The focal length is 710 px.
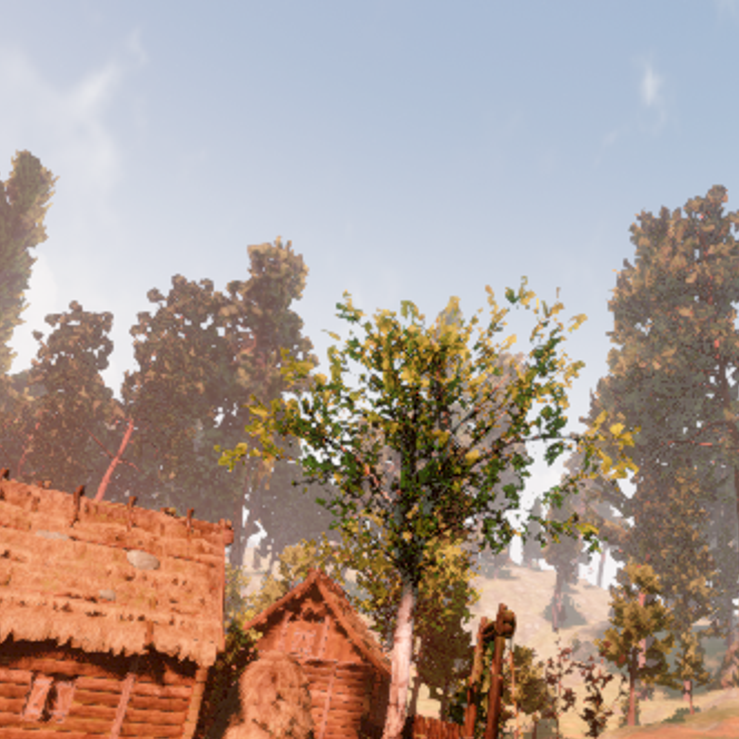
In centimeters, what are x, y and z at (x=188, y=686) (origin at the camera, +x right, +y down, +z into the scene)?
(-538, 990, 2253)

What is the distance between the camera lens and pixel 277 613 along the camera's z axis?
122 ft

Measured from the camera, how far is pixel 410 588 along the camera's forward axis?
23638 millimetres

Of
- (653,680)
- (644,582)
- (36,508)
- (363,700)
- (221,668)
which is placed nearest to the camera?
(36,508)

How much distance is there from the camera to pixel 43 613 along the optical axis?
21.8 metres

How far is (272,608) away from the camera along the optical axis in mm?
36801

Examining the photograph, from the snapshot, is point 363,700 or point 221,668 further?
point 363,700

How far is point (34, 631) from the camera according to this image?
21373 mm

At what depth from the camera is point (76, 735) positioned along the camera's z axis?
832 inches

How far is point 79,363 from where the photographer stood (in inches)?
3301

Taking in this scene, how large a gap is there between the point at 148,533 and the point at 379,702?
18.5 meters

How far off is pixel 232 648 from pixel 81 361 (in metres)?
59.3

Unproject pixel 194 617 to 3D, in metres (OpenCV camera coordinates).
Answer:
(-5.33, 8.03, 23.39)

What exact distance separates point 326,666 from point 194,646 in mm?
14698

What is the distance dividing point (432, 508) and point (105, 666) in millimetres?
10833

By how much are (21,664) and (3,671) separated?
42 centimetres

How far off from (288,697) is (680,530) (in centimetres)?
5914

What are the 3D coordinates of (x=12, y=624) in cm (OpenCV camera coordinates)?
(-956, 719, 2120)

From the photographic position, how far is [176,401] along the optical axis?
84941mm

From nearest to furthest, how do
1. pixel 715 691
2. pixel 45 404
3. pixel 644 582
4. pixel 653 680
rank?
pixel 653 680, pixel 644 582, pixel 715 691, pixel 45 404

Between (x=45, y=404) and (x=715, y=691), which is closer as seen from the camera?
(x=715, y=691)

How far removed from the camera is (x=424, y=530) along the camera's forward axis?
22619 mm

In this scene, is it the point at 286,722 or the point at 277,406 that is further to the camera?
the point at 277,406
